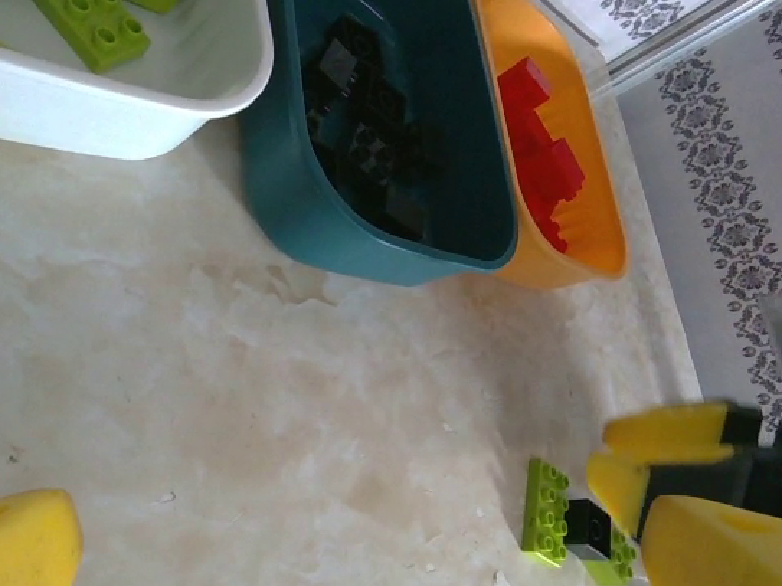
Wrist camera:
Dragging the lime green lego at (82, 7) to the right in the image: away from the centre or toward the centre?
toward the centre

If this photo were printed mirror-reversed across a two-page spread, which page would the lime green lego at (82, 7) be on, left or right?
right

